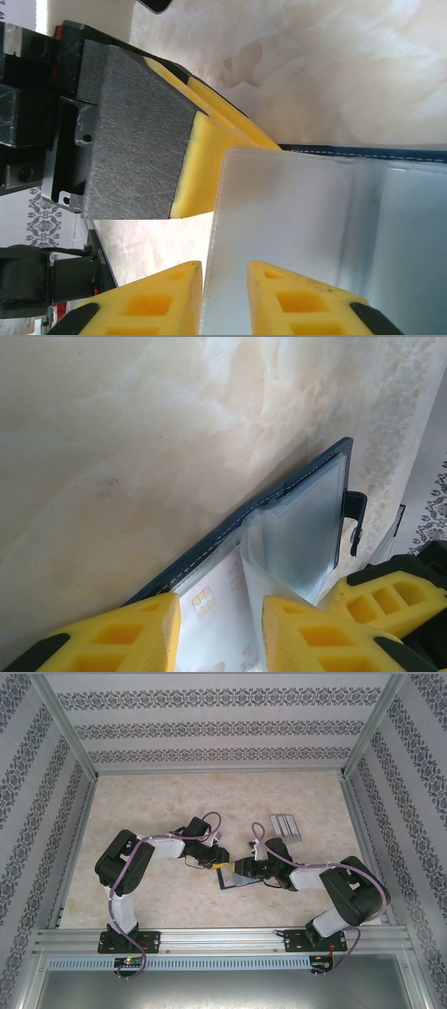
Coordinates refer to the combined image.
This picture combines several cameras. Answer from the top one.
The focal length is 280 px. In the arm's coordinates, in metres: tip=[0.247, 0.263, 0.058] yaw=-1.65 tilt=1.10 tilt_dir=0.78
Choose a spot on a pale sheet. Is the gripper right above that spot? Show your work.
Pale sheet: pixel (279, 209)
Going straight down, the gripper lands at: (310, 261)
Error right in the picture ≈ 0.007 m (measured in the arm's xy plane; from this camera angle, the point appears left of the landing spot)
Error up in the picture ≈ 0.023 m
Picture right, in the arm's axes = (cos(yaw), sin(yaw)) = (cos(-1.65), sin(-1.65)) = (-0.079, -0.997)
Picture up, in the arm's axes = (-sin(yaw), cos(yaw)) = (0.997, -0.079)
Move = error right × picture right + error up × picture up = 0.007 × (-0.079, -0.997) + 0.023 × (0.997, -0.079) = (0.022, -0.009) m
Goal = tip + move = (0.247, 0.263) + (0.022, -0.009) = (0.269, 0.254) m
Distance to move = √(0.022² + (-0.009)²) = 0.024 m
Lined up (within 0.02 m)? 0.024 ≥ 0.02, so no
